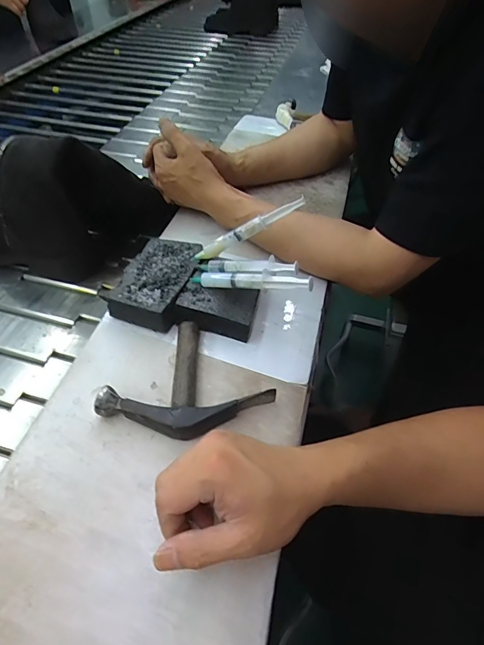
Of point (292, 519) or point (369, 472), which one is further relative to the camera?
point (369, 472)

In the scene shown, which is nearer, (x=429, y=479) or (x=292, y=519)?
(x=292, y=519)

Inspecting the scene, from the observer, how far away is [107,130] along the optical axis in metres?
0.967

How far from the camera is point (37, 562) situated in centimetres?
30.8

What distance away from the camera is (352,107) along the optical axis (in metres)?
0.620

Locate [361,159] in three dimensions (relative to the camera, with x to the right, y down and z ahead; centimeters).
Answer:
(22.7, -31.2, 75.6)

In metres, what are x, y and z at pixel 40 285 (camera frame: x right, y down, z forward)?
(-0.305, -0.055, 0.600)

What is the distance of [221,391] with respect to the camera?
41.3cm

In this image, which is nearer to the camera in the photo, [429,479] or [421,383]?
[429,479]

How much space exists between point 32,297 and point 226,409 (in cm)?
37.8

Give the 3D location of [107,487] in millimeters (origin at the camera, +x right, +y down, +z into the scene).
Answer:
(-117, 145, 347)

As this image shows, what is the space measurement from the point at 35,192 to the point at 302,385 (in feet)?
1.316

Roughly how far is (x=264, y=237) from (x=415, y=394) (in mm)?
527

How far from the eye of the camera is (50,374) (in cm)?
48.6

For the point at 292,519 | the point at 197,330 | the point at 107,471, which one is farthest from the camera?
the point at 197,330

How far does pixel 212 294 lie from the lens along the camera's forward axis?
458 millimetres

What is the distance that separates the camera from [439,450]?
0.349 metres

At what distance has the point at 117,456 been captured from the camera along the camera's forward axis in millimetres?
366

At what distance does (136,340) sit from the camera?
454 millimetres

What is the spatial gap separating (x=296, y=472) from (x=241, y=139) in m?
0.717

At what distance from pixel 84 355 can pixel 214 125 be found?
2.639 ft

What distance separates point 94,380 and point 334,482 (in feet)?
0.851

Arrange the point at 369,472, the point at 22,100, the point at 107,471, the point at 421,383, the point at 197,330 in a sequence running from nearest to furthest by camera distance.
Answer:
the point at 369,472
the point at 107,471
the point at 197,330
the point at 421,383
the point at 22,100
